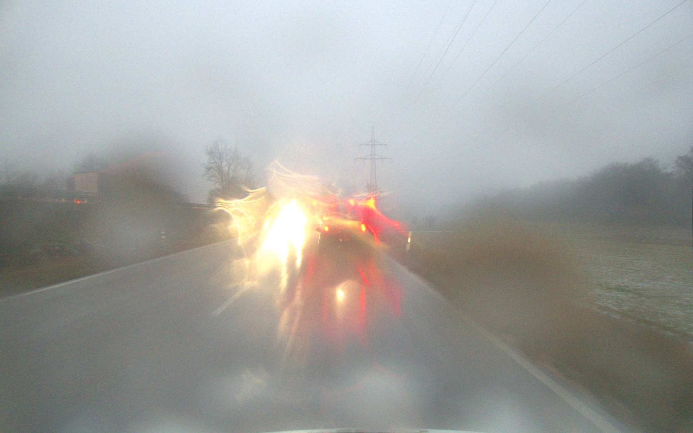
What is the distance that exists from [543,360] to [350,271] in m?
11.1

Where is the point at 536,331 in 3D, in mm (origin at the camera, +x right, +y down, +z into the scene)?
(2500, 1537, 7920)

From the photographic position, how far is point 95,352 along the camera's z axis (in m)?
6.54

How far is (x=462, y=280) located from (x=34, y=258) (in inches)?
569

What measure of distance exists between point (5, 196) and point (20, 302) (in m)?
10.7

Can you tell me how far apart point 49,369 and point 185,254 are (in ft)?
55.6

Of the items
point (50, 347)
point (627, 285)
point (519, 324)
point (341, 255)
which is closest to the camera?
point (50, 347)

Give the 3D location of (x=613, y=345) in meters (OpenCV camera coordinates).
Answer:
(2.92, 1.41, 6.51)

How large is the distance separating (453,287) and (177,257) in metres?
13.7

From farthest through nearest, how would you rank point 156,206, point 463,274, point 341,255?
point 156,206, point 341,255, point 463,274

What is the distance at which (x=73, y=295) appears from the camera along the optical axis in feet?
35.2

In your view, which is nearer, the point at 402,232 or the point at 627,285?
the point at 402,232

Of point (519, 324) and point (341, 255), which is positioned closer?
point (519, 324)

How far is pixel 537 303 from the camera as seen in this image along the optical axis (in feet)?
31.2

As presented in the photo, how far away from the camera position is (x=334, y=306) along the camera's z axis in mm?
17140

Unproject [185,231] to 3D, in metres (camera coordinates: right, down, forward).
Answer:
(-6.47, 0.67, 22.61)

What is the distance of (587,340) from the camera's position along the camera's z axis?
275 inches

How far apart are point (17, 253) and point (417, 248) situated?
13969 mm

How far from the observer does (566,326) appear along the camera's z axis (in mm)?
8025

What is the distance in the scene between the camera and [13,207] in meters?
18.6

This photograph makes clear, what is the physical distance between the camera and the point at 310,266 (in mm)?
17047

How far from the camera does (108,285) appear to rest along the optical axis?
12.2 metres

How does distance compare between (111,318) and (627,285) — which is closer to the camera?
(111,318)
